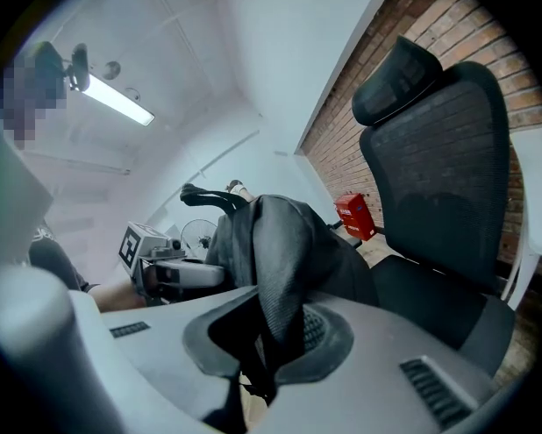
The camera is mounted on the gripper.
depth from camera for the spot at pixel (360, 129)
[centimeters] 77.5 cm
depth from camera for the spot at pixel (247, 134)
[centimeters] 205.8 cm
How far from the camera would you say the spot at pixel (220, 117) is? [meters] 2.013 m
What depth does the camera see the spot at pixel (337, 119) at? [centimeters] 91.8 cm
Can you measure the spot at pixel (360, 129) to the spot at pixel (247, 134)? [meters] 1.839 m
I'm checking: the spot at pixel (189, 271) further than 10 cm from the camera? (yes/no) yes
